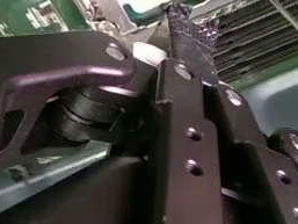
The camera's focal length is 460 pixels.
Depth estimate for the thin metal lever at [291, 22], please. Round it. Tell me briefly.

Maybe 23 centimeters.

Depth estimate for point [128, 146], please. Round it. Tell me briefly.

Maybe 11 centimeters.

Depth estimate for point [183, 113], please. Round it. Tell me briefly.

Maybe 10 centimeters.

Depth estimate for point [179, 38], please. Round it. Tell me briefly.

Maybe 14 centimeters.

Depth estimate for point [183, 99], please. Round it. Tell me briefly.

Maybe 10 centimeters.

